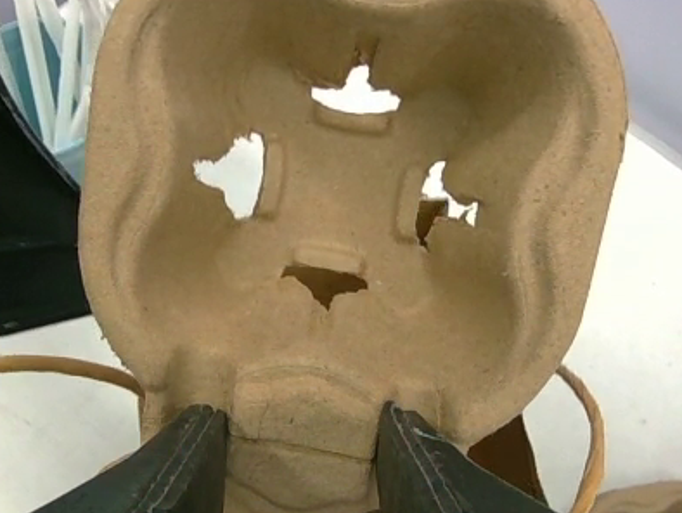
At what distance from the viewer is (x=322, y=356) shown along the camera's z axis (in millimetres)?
147

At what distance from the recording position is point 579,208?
0.455 ft

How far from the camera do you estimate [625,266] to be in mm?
568

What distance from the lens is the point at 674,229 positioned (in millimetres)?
588

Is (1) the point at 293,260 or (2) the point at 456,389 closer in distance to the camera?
(2) the point at 456,389

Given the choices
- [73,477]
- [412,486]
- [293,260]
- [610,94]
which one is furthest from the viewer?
[73,477]

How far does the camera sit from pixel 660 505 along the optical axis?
0.426m

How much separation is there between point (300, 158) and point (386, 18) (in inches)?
1.80

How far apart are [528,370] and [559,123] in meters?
0.050

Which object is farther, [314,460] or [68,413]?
[68,413]

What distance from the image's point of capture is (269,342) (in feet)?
0.506

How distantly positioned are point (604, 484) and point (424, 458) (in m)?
0.441

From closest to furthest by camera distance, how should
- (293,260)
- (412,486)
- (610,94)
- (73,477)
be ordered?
(412,486) → (610,94) → (293,260) → (73,477)

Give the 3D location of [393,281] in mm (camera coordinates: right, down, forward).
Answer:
(13, 7, 178)

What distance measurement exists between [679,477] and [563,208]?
17.35 inches

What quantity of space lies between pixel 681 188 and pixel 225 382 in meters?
0.568

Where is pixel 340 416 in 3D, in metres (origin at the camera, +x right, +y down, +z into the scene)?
(0.000, 0.034, 0.141)

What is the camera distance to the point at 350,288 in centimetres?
18.0

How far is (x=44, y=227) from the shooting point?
0.200 meters

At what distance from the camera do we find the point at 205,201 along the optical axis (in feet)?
0.525

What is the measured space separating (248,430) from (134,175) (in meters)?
0.058

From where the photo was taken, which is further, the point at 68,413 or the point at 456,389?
the point at 68,413

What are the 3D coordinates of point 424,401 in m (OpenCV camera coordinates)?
(0.018, 0.031, 0.147)
